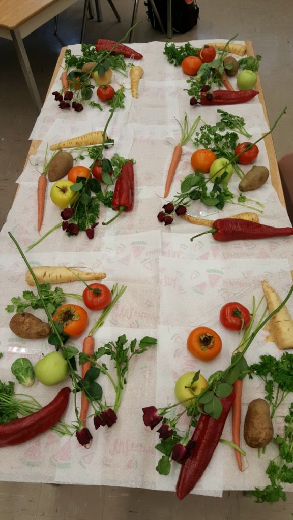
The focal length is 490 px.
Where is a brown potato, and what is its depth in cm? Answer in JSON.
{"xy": [258, 424], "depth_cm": 97.0}
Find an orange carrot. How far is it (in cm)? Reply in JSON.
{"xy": [237, 419], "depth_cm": 100.5}
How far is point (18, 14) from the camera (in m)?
1.86
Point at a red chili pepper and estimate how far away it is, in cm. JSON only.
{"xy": [202, 448], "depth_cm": 96.1}
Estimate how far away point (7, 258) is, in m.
1.27
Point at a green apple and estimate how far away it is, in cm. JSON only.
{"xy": [51, 369], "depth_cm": 103.9}
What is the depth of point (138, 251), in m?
1.26
